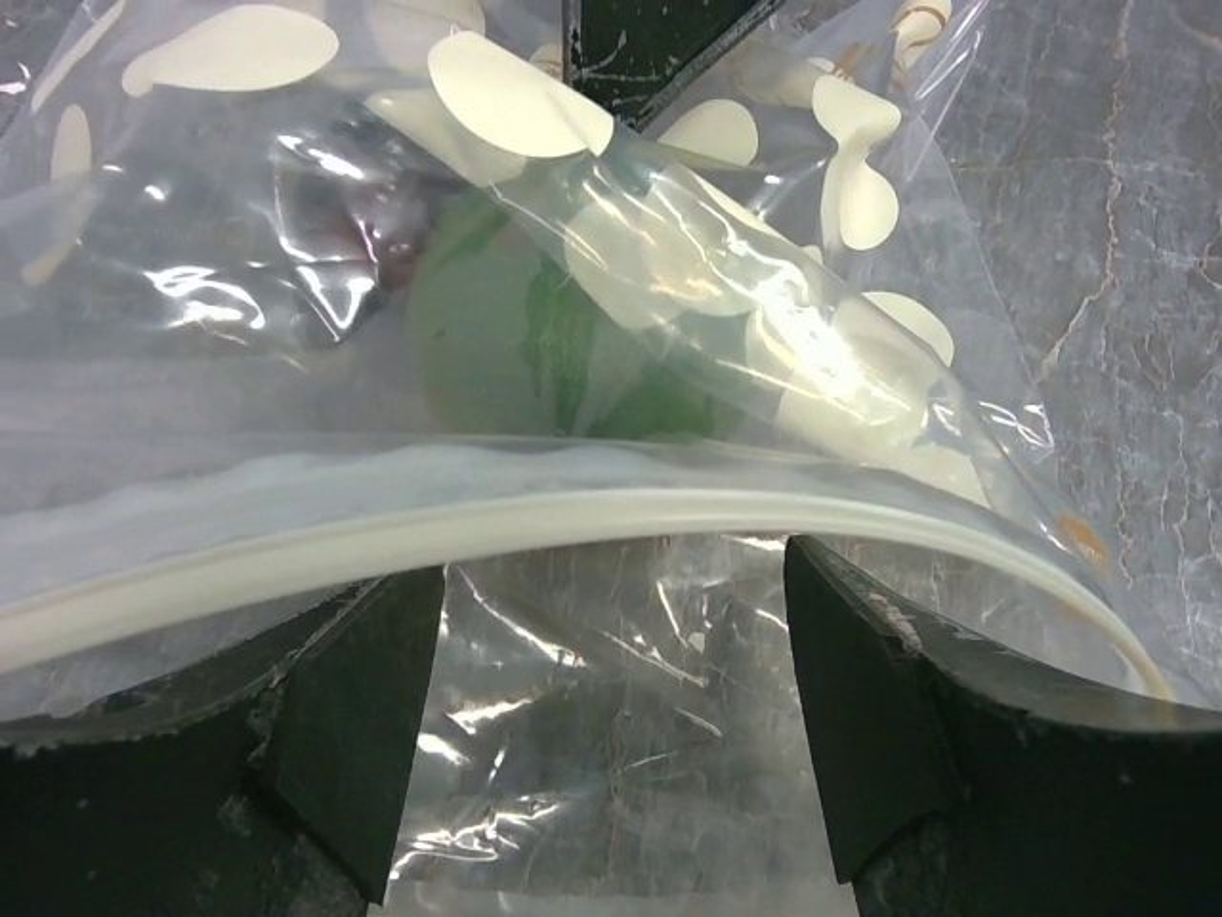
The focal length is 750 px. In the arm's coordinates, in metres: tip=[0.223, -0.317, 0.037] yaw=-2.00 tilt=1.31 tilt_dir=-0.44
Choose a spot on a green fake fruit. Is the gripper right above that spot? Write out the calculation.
Green fake fruit: pixel (520, 354)
Spot straight below the gripper: (607, 585)
Error right in the picture ≈ -0.017 m
Error up in the picture ≈ 0.028 m
Picture right, in the arm's axes = (cos(yaw), sin(yaw)) = (cos(-2.00), sin(-2.00)) = (-0.416, -0.909)
Picture up, in the arm's axes = (-sin(yaw), cos(yaw)) = (0.909, -0.416)
Move = error right * picture right + error up * picture up = -0.017 * (-0.416, -0.909) + 0.028 * (0.909, -0.416) = (0.033, 0.004) m
Target = tip + move = (0.223, -0.317) + (0.033, 0.004) = (0.256, -0.313) m
Distance to move = sqrt(0.033^2 + 0.004^2) = 0.033 m
Lined up (within 0.02 m)? 0.033 >= 0.02, so no
